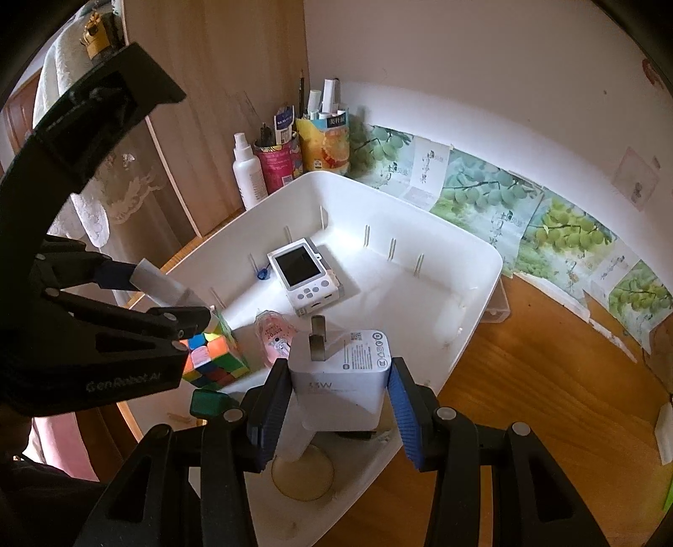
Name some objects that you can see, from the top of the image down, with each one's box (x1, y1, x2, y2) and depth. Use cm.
1. white spray bottle: [233, 133, 268, 210], 31.9 cm
2. pink plastic packet: [254, 133, 304, 195], 34.7 cm
3. white plastic bin: [128, 172, 502, 547], 30.0 cm
4. white handheld game console: [268, 238, 344, 316], 26.7 cm
5. clear plastic container: [480, 277, 510, 323], 24.3 cm
6. pink plastic packet: [255, 311, 298, 368], 24.4 cm
7. rubik's cube: [183, 324, 250, 390], 19.4 cm
8. green plastic object: [190, 389, 239, 420], 18.3 cm

